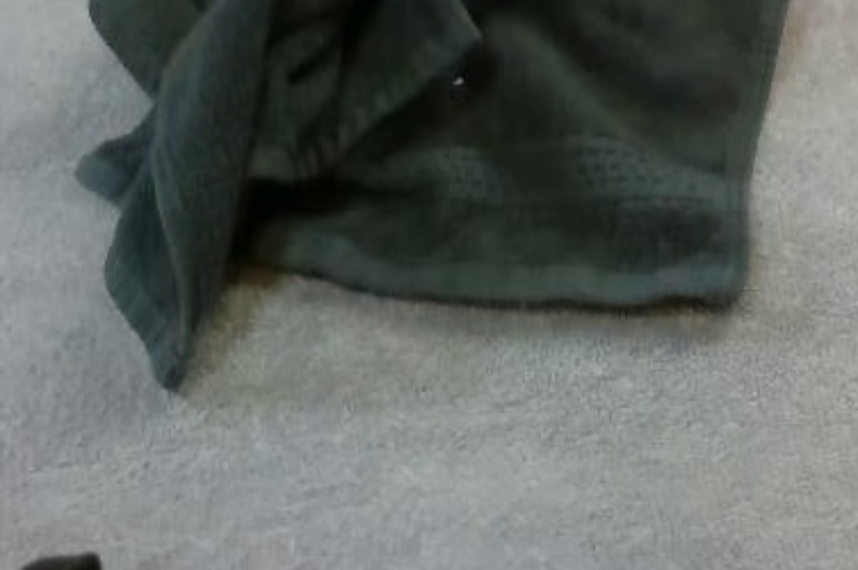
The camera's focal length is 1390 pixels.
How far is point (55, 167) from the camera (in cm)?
55.6
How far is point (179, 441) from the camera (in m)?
0.439
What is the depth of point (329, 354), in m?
0.450
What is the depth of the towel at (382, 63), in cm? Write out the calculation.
Physical span: about 22.2 cm
Edges: (154, 99), (786, 2)
Span in the image = sqrt((786 - 154)^2 + (99 - 2)^2) = 639 px
Distance from the camera = focal length * physical span / span in the image = 1390 * 22.2 / 639 = 48.3 cm
